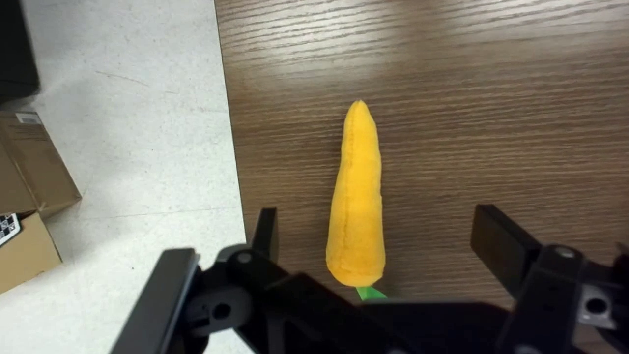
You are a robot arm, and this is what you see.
Prompt: Tell me the distance between the camera and the spot at pixel 394,57. Use cm. Roughly is fine. Just the number.
Response: 23

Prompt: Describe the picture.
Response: A yellow-orange plush carrot with a bit of green at its end lies on a dark wood-grain surface between the black fingers of a gripper, with a pale floor and a cardboard box at the left.

Prompt: Need depth of the spot at pixel 289,142 from the camera. Use cm. Roughly is fine. Just the number.
Response: 25

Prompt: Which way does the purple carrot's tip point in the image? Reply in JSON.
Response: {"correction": "The carrot is yellow-orange, not purple.", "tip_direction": "up"}

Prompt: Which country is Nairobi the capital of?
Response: Nairobi is the capital of Kenya.

Prompt: Compare the depth of the spot at pixel 251,73 and the carrot at 356,206; which is closer to the camera?
Response: carrot at 356,206

